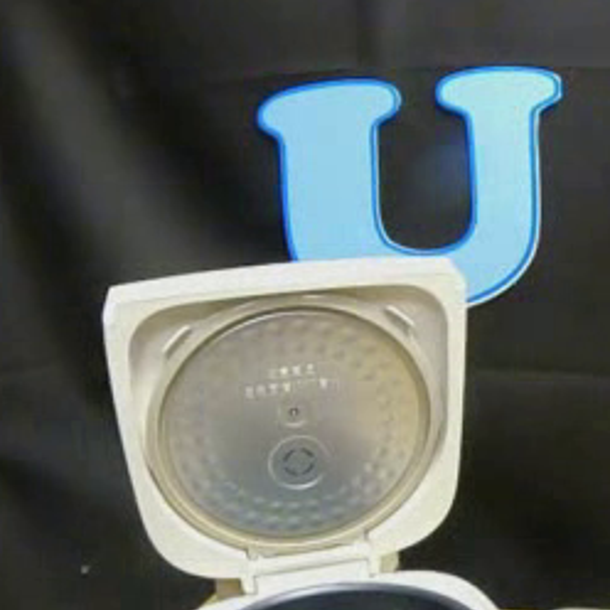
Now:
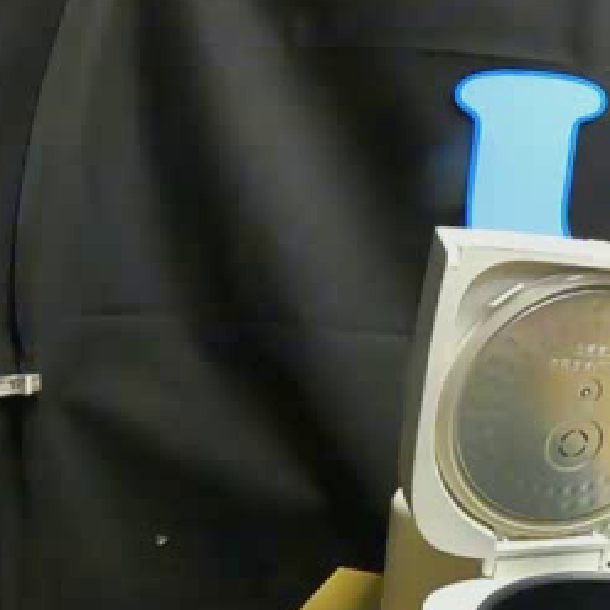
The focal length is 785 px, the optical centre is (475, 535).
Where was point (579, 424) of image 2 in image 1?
[298, 443]
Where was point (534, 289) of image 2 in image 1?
[202, 327]
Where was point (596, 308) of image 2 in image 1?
[277, 332]
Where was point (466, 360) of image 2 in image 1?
[155, 403]
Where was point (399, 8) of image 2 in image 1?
[198, 45]
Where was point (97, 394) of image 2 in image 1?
[3, 446]
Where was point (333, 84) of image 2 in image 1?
[152, 130]
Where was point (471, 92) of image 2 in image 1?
[272, 113]
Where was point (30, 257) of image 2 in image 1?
out of view
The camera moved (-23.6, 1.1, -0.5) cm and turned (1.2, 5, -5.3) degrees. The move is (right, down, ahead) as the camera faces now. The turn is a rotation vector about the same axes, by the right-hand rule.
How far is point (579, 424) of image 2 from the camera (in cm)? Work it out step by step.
Match in image 1: (298, 443)
Lens distortion: too large to triangulate
Estimated depth ≈ 53.6 cm
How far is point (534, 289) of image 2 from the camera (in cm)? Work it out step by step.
Match in image 1: (202, 327)
Lens distortion: too large to triangulate
Estimated depth ≈ 45.7 cm
